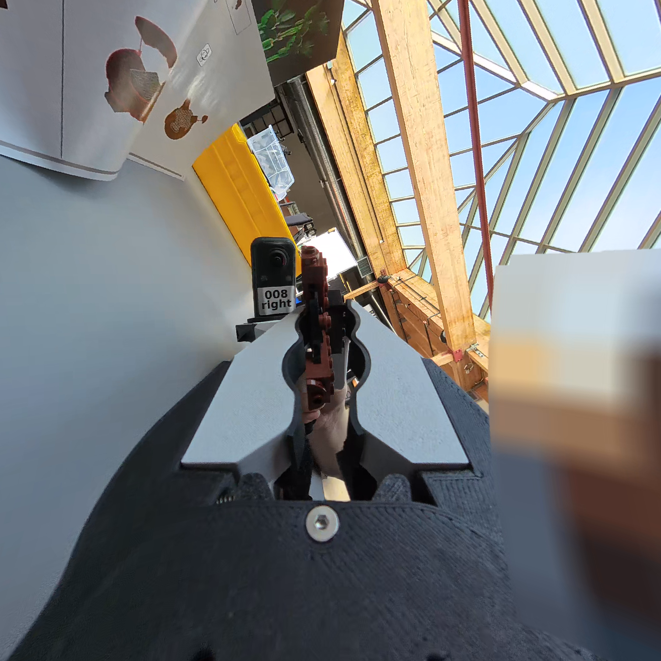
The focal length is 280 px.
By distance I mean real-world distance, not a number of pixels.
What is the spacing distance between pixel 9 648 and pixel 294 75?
0.503 metres

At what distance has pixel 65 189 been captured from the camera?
17.1 centimetres

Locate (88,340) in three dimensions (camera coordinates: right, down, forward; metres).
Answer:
(-0.122, 0.005, 0.140)

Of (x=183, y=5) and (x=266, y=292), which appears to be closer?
(x=183, y=5)

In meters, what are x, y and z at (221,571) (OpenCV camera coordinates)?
(-0.018, 0.039, 0.045)

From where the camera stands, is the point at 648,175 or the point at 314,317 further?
the point at 648,175

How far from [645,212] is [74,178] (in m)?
6.426

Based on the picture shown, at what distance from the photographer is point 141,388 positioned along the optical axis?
0.159 m

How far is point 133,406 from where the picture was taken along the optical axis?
0.148 m

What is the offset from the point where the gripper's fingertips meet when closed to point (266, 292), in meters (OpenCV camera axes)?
(-0.067, -0.025, 0.137)

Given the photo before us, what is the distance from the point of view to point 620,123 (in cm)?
432.9

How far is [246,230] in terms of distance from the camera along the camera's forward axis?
1.792 feet

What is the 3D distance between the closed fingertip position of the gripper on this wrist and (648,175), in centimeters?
645.8

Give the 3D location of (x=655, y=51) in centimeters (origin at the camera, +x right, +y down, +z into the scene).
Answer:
(430.1, -369.1, 366.8)

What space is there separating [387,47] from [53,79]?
15.987 ft

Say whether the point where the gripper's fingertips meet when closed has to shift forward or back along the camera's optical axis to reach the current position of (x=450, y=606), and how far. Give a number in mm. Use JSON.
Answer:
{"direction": "back", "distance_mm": 112}

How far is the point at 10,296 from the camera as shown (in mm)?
114

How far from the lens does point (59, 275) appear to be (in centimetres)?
14.0

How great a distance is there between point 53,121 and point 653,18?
6.427m

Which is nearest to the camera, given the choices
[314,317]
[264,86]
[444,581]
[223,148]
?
[444,581]

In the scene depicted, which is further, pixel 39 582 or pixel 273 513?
pixel 39 582

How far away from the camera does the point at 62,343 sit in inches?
4.96

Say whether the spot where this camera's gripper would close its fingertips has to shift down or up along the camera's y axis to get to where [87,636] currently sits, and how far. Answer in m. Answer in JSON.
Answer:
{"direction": "down", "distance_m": 0.057}

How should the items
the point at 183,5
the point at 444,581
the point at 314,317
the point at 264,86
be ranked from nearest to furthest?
the point at 444,581 → the point at 314,317 → the point at 183,5 → the point at 264,86

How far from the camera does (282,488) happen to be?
10.18 inches

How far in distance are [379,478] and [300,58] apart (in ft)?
1.483

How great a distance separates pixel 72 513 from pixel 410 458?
0.409ft
